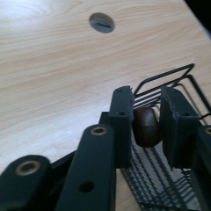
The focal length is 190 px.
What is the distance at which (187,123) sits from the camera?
0.246 feet

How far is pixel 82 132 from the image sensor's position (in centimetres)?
27.4

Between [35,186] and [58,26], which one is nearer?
[35,186]

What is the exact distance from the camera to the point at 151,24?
39.6 centimetres

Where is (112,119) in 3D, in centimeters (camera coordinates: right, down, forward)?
(0.3, 0.6, 8.1)

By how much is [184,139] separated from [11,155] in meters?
0.226

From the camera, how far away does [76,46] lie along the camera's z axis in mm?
329

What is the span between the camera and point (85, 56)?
325 millimetres

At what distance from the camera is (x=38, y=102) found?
27.7cm

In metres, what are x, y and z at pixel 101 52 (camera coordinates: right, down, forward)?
(-0.006, -0.092, 0.336)

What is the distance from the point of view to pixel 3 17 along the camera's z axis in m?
0.319

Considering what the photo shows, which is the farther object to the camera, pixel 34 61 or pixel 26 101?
pixel 34 61

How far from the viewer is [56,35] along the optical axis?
328 mm

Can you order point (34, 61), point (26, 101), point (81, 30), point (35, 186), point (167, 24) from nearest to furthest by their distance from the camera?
1. point (35, 186)
2. point (26, 101)
3. point (34, 61)
4. point (81, 30)
5. point (167, 24)

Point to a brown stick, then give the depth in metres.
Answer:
(146, 127), 0.098 metres

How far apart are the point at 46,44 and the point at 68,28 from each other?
50 millimetres

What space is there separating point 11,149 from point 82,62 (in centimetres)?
16.2
